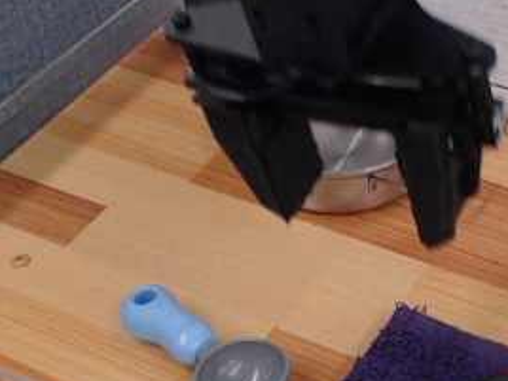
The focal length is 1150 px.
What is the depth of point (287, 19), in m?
0.298
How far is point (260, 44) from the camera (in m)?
0.309
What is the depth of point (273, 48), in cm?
30.8
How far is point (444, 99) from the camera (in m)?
0.305
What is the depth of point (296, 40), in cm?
30.2
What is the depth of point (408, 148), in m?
0.313
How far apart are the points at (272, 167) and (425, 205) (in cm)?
5.4
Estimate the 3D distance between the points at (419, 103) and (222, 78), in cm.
6.3
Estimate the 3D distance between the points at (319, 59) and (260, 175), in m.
0.058
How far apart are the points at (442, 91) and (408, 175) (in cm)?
2.7
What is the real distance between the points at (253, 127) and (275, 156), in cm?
1.6
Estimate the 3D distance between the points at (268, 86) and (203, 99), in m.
0.019
